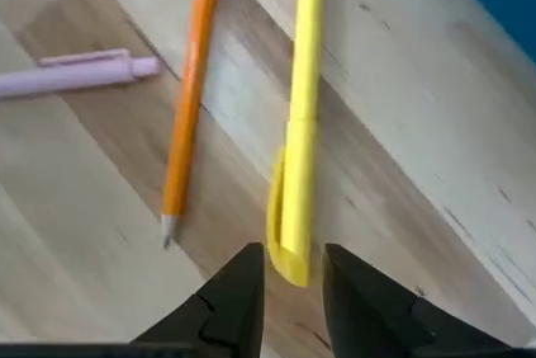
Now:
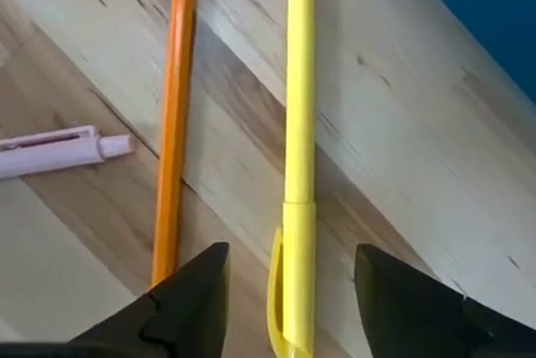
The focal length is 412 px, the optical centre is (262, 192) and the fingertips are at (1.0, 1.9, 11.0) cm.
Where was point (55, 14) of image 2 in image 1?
out of view
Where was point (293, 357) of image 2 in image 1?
[289, 264]
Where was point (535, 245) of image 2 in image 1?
[524, 179]
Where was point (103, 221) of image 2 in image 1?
[126, 136]
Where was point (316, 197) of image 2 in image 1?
[318, 118]
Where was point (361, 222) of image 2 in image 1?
[358, 146]
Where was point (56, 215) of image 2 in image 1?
[86, 128]
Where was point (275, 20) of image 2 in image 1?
out of view
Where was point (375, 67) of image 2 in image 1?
[377, 14]
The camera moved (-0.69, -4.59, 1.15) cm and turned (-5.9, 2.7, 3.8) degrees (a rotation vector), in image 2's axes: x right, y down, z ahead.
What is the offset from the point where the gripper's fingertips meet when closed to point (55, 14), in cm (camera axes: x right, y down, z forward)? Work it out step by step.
In image 1: out of view, so can't triangulate
Depth ≈ 14.2 cm
Right of the camera = (x − centre x) × depth / focal length = (55 − 262) × 14.2 / 412 = -7.1 cm
Down from the camera = (y − centre y) × depth / focal length = (14 − 192) × 14.2 / 412 = -6.1 cm
From the fingertips = (right, down, depth) − fingertips = (-7.1, -6.1, 14.2) − (1.0, 1.9, 11.0) = (-8.1, -8.0, 3.2) cm
If I closed now, would that point be between the fingertips? no
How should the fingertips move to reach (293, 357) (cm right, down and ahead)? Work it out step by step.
In image 1: (289, 264)
Lens distortion: small
Corrected for the turn = (289, 264) rotated by (5.9, -2.7, -3.8) degrees = (273, 220)
Parallax in y = 220 − 357 = -137 px
Pixels from centre = 220 − 192 = 28 px
Depth = (focal length × move down − pixels from centre × move ahead) / parallax = (412 × (-4.59) − 28 × 1.15) / (-137) = (-1891.08 − 32.2) / (-137) = -1923.28 / (-137) = 14.0 cm
Right of the camera = (x − centre x) × depth / focal length = (293 − 262) × 14.0 / 412 = 1.1 cm
Down from the camera = (y − centre y) × depth / focal length = (357 − 192) × 14.0 / 412 = 5.6 cm
From the fingertips = (right, down, depth) − fingertips = (1.1, 5.6, 14.0) − (1.0, 1.9, 11.0) = (0.1, 3.7, 3.0) cm
If I closed now, would that point be between the fingertips? no
